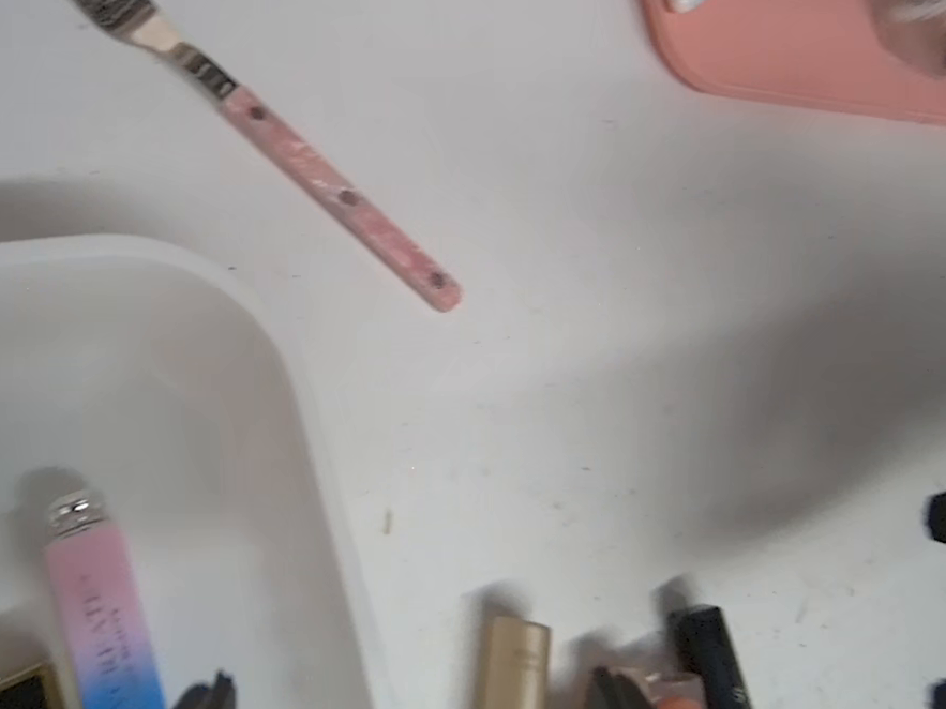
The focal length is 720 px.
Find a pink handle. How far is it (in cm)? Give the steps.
Location: (265, 129)
Edges: (228, 95), (456, 303)
Span in the image = √((456 − 228)² + (303 − 95)²) = 309 px
Actual span ≈ 11.5 cm
Depth = focal length × actual span ÷ span in the image = 720 × 11.5 ÷ 309 = 26.8 cm
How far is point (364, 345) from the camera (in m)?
0.272
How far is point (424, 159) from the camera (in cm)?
31.1
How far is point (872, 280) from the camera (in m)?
0.396
